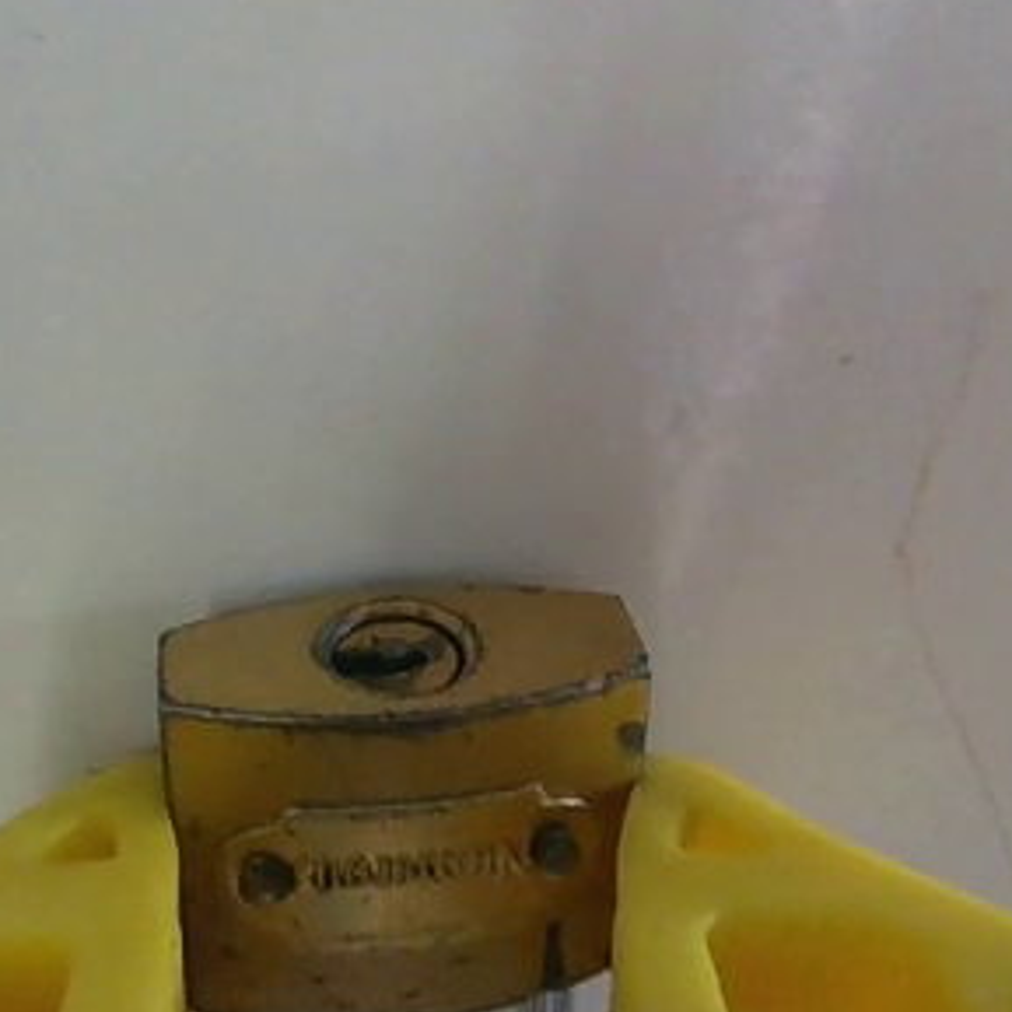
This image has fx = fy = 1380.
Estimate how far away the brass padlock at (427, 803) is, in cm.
8.5
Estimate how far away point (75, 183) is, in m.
0.081
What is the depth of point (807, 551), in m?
0.097
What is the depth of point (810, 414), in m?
0.093
